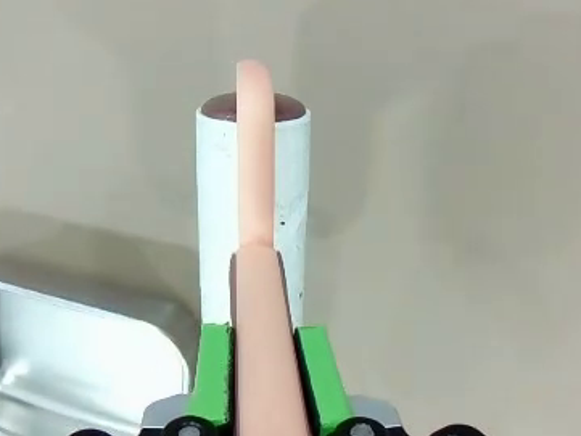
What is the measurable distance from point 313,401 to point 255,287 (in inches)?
1.82

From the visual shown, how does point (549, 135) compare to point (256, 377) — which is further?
point (549, 135)

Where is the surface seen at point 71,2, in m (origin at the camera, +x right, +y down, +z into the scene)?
(-0.134, -0.131, 0.323)

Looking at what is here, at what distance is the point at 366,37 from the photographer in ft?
1.02

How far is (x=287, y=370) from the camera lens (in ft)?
0.42

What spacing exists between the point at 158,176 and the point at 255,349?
22.6 cm

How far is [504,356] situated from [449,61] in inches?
7.26

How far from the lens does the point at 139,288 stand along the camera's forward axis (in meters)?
0.36

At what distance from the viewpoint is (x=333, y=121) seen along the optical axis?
32.3cm

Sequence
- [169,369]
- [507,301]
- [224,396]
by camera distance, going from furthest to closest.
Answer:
[169,369] > [507,301] > [224,396]

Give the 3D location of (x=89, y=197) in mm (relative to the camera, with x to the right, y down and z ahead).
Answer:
(-126, -13, 351)

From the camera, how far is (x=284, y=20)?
1.026 feet

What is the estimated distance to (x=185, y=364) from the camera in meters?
0.31

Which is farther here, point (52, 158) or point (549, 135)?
point (52, 158)

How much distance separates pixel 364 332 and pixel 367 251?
0.05 m

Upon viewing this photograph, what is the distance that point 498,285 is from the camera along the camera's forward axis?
33.5cm

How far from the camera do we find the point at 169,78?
32.8 cm

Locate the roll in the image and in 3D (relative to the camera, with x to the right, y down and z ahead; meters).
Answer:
[219,197], at (-0.024, -0.007, 0.197)

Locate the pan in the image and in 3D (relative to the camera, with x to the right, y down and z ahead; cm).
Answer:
(45,354), at (-17.4, 9.8, 38.3)
